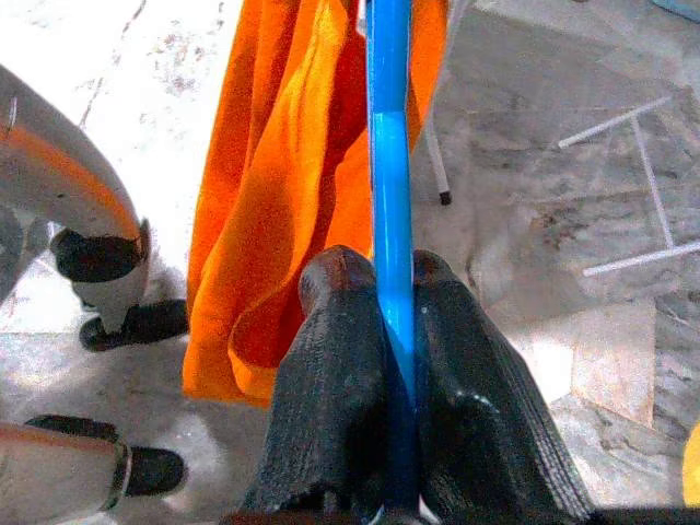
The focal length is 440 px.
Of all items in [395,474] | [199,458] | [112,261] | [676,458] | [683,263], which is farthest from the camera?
[683,263]

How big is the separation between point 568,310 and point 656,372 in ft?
0.785

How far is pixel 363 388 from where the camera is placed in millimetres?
57

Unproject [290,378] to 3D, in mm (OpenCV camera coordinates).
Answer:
(-8, 16, 60)

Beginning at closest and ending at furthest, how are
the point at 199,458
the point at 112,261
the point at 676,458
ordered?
1. the point at 112,261
2. the point at 199,458
3. the point at 676,458

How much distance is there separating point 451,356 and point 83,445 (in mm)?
425

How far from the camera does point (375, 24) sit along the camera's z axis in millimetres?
74

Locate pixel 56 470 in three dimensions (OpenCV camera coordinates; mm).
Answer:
(-220, 160, 336)

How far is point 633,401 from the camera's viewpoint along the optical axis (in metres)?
0.949

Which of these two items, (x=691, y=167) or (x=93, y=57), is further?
(x=691, y=167)

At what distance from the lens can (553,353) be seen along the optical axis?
0.952 m

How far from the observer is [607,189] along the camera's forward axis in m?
1.186

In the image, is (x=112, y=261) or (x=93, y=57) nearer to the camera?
(x=112, y=261)

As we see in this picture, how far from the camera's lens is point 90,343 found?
738mm

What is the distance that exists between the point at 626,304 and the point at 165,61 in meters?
1.244

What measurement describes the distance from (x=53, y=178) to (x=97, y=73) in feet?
2.647

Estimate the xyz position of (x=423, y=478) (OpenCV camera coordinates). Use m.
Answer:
(0.011, 0.032, 0.064)

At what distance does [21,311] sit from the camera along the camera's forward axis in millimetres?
775

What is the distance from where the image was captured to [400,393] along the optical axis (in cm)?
6.7

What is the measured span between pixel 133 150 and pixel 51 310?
1.201 feet

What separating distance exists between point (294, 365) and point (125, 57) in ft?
3.990

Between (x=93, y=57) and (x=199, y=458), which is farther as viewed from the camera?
(x=93, y=57)

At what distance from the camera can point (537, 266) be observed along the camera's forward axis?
3.388 ft
